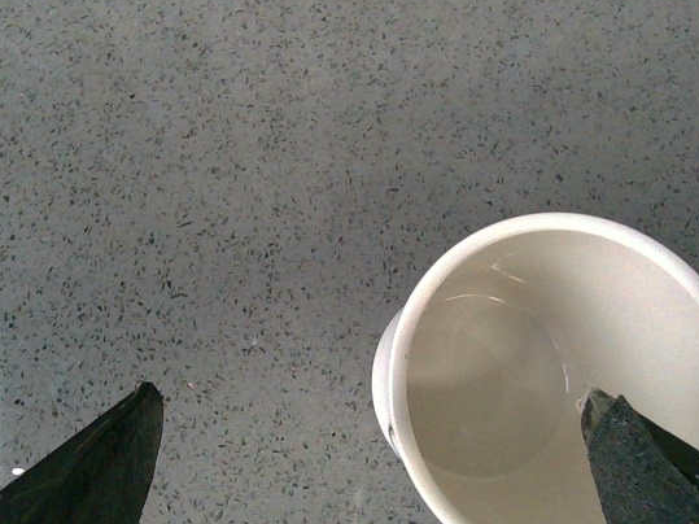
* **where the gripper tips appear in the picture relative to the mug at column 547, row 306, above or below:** below
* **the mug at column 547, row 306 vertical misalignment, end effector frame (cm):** down 3.6
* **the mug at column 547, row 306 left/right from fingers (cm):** right 8.1
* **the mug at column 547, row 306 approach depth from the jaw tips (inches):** 3.8
